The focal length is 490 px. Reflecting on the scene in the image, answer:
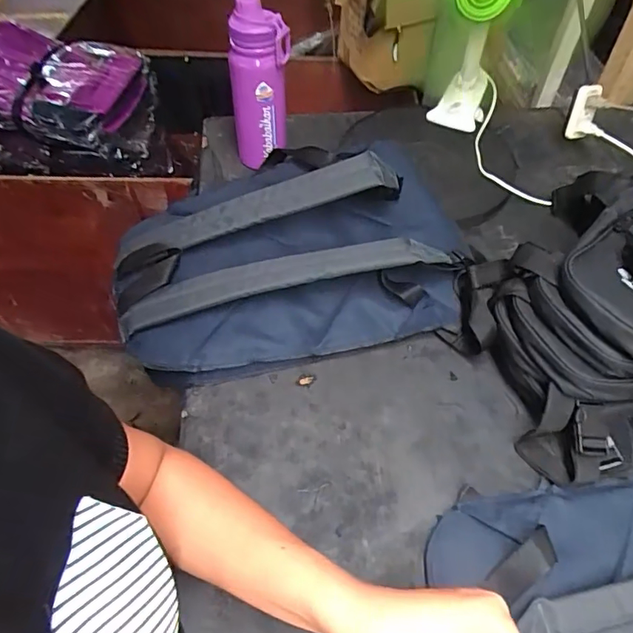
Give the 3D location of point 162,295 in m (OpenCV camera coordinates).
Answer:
(-0.179, -0.024, 0.566)

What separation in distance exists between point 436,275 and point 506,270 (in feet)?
0.256

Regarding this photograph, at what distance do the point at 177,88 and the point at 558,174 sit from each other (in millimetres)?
1062

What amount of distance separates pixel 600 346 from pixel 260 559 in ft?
1.189

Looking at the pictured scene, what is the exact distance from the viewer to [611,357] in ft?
1.500

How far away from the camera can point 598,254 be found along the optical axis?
20.06 inches

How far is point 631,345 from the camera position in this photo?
441 mm

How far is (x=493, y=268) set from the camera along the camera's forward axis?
1.834 ft

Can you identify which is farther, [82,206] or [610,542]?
[82,206]

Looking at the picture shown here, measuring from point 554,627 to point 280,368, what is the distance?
1.129 ft

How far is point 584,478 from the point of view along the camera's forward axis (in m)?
0.477

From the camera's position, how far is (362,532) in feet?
1.500

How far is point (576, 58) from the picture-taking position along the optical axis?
54.07 inches

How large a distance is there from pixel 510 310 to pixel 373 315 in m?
0.152

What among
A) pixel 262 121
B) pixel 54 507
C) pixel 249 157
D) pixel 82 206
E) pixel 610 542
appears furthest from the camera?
pixel 82 206

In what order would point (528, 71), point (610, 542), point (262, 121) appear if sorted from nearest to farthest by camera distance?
point (610, 542), point (262, 121), point (528, 71)

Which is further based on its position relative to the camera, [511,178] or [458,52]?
[458,52]

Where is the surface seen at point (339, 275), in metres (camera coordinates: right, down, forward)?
(0.027, -0.047, 0.561)

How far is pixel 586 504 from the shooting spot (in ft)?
1.534

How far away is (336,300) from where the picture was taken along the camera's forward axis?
0.572m

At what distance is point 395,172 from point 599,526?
1.546 feet

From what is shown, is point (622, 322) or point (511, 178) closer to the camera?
point (622, 322)

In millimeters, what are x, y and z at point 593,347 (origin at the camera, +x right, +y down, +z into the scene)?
(265, 29, 467)
